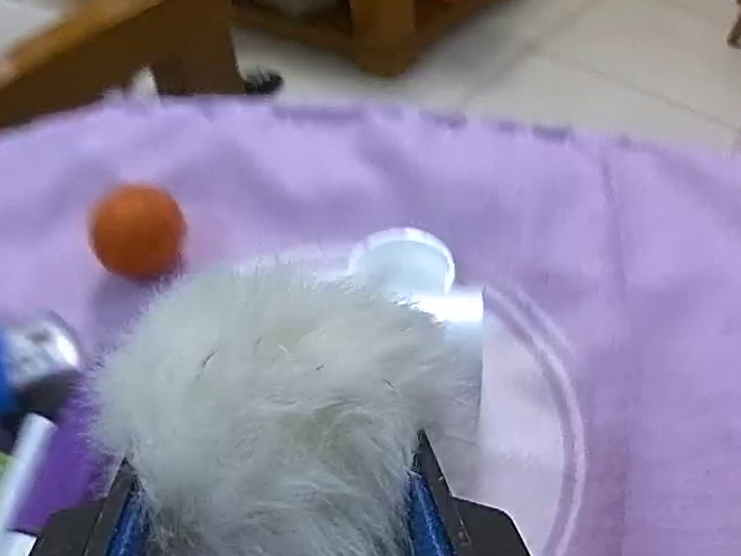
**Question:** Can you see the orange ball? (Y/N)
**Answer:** Y

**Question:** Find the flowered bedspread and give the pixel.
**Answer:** I'd need a view that shows the flowered bedspread, and this one doesn't.

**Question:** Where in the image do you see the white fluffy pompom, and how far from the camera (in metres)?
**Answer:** [283, 425], 0.10 m

